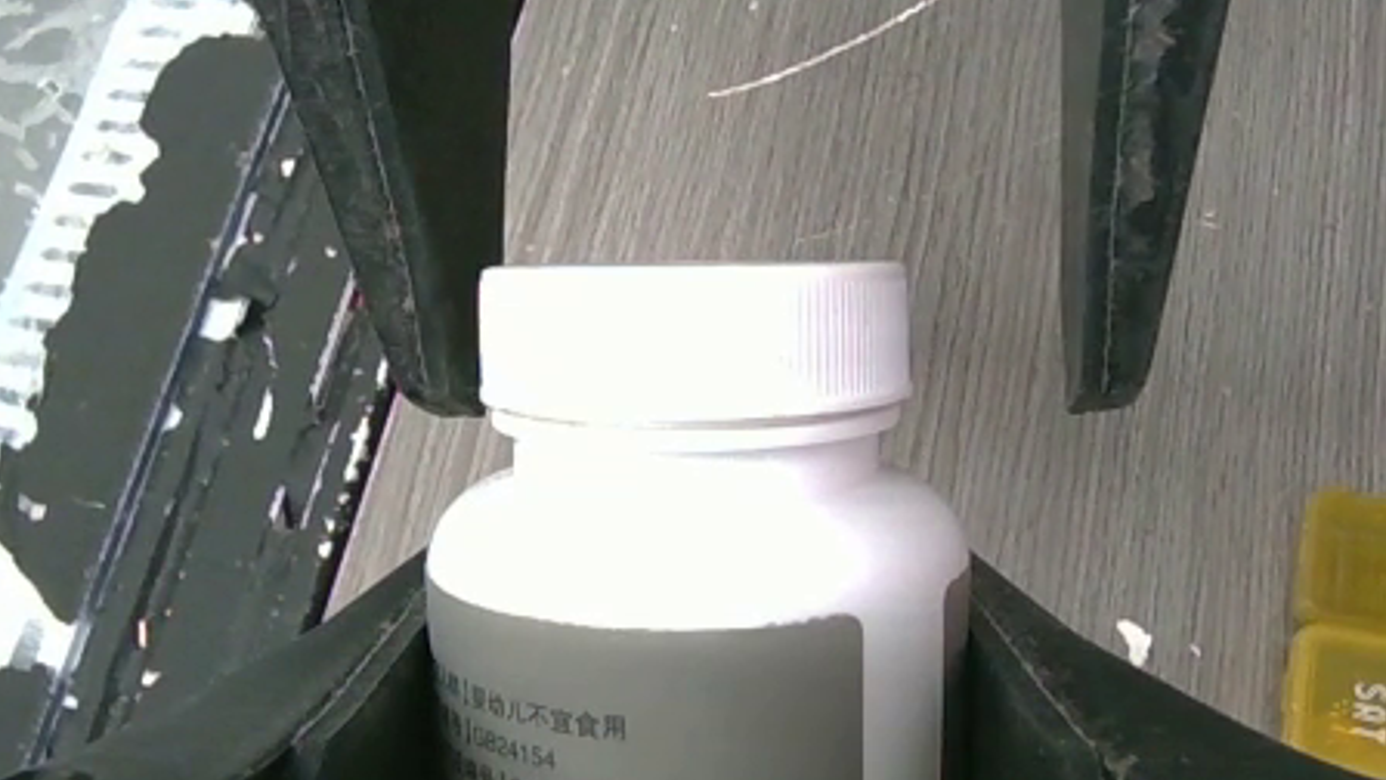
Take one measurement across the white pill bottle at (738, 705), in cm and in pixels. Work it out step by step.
Real span ~ 4.5 cm
Endpoints: (440, 705), (960, 705)
Span in the image = 960 - 440 = 520 px
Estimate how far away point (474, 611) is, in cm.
9.8
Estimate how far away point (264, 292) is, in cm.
33.6
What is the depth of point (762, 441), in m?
0.10
